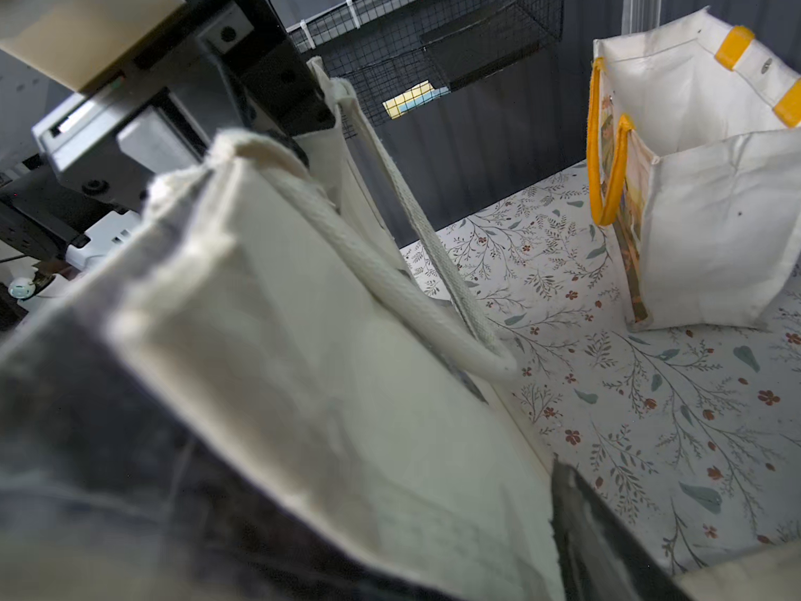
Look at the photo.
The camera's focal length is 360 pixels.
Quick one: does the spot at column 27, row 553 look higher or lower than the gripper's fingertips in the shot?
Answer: lower
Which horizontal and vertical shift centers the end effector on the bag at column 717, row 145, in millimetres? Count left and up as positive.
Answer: [-225, +50]
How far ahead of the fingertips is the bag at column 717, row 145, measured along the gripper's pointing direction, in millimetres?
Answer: 253
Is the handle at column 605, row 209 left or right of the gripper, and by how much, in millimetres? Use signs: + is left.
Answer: -192
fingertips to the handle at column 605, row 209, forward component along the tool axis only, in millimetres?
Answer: 369
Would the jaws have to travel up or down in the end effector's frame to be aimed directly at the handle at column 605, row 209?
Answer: down
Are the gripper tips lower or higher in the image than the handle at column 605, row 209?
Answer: lower
